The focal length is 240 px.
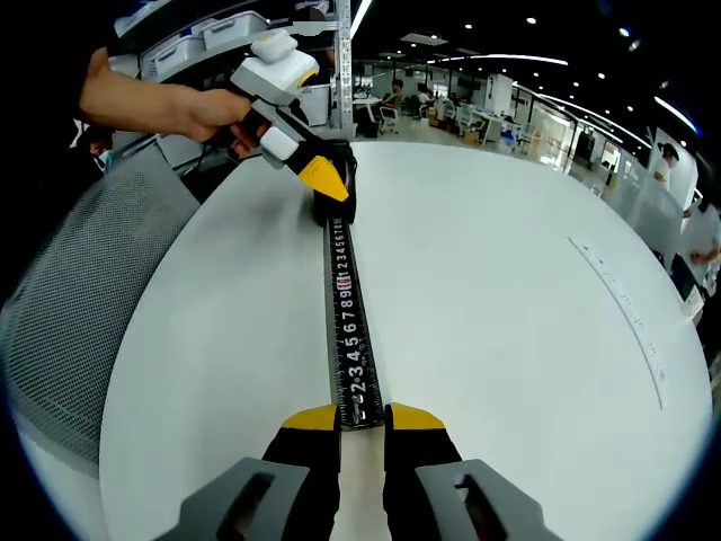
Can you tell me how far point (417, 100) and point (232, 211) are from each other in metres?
5.620

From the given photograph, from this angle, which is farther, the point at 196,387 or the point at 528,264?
the point at 528,264

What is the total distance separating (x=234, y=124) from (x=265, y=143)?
0.053 m

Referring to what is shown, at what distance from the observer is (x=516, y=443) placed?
4.12 inches

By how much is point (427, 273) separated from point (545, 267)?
0.151 meters

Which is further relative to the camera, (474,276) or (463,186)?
(463,186)

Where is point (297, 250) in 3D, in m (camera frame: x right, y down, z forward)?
(-0.064, -0.037, 0.225)

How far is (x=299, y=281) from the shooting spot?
0.647 feet

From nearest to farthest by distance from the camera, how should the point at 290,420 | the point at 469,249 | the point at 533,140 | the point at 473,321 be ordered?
the point at 290,420 < the point at 473,321 < the point at 469,249 < the point at 533,140

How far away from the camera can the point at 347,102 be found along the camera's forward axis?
761 millimetres

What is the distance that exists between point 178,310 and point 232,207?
0.625ft

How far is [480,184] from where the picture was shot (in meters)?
0.353

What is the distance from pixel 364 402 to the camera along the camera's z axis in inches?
4.40

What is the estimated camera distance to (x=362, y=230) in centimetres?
24.6

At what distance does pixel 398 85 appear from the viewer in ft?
11.960

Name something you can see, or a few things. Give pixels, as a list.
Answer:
- grey mesh chair [79, 293]

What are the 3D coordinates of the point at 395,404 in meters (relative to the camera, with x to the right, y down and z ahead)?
(0.016, 0.055, 0.105)

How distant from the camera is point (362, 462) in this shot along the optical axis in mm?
106
